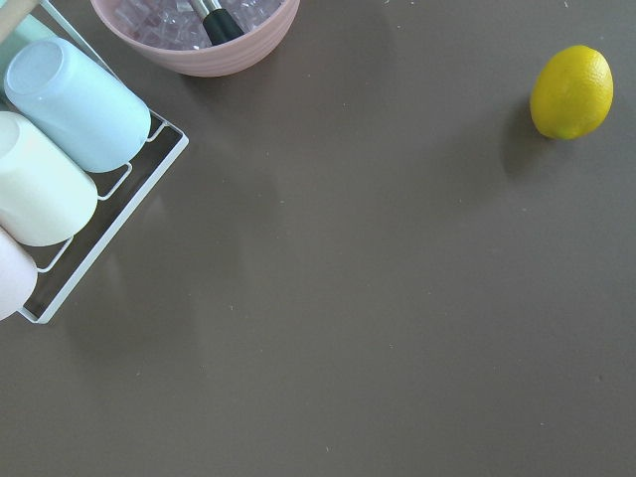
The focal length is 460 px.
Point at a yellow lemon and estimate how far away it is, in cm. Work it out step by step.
Position in the image: (572, 93)
Edge pixels: (555, 137), (591, 49)
Size in the image = sqrt((591 - 555)^2 + (137 - 49)^2) = 95 px
True size ≈ 8.0 cm
Distance from the camera = focal length * true size / size in the image = 460 * 8.0 / 95 = 38.7 cm
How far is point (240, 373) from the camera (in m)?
0.414
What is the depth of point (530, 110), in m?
0.451
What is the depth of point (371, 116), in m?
0.460
